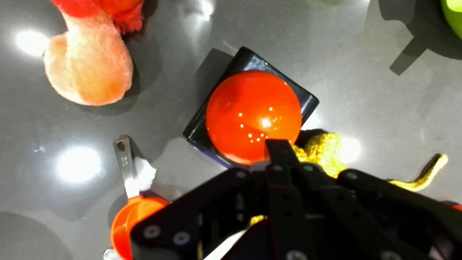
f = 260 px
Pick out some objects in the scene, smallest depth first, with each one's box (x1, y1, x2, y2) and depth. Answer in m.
1. red dome button: [206, 71, 302, 165], 0.179 m
2. red plush toy: [44, 0, 144, 106], 0.251 m
3. yellow knitted toy: [293, 133, 448, 192], 0.292 m
4. orange measuring cup: [110, 136, 169, 260], 0.318 m
5. white crumpled object: [134, 157, 157, 192], 0.329 m

